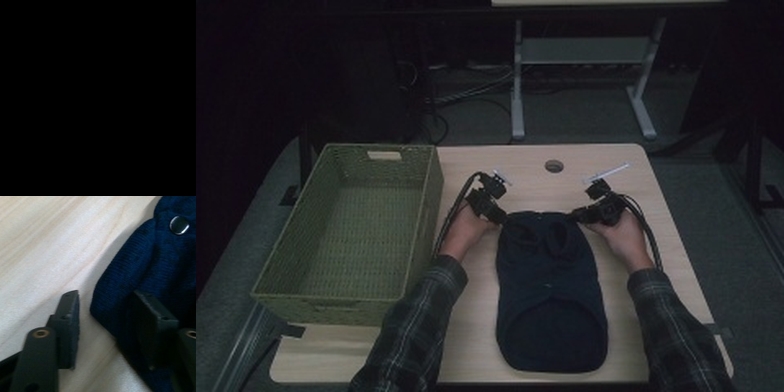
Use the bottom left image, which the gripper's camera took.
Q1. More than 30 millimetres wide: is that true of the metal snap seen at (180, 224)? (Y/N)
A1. N

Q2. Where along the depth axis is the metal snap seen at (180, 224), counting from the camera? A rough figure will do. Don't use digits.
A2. One hundred three millimetres

